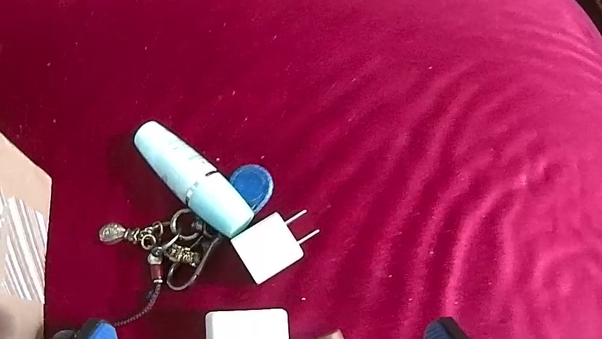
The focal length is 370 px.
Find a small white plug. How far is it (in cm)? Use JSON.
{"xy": [269, 248], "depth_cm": 19.0}
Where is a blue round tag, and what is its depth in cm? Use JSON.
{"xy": [252, 181], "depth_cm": 21.9}
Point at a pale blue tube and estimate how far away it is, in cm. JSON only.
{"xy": [190, 175], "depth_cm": 20.0}
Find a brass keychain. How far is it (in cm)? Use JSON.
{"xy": [166, 245], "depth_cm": 19.7}
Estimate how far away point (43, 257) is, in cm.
19.8
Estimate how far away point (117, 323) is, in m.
0.19
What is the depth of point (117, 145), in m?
0.23
